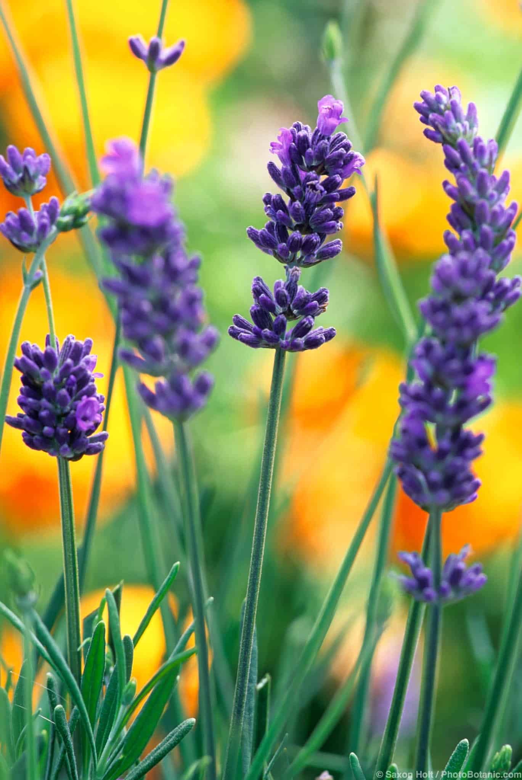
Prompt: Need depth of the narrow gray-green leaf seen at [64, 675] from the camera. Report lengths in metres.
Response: 0.213

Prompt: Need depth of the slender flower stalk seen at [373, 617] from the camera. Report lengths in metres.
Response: 0.274

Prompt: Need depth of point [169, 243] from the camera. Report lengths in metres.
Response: 0.174

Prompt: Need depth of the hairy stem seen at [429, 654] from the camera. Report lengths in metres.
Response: 0.196

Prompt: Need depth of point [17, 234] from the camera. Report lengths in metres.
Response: 0.216

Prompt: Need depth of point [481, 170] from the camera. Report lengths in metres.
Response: 0.205

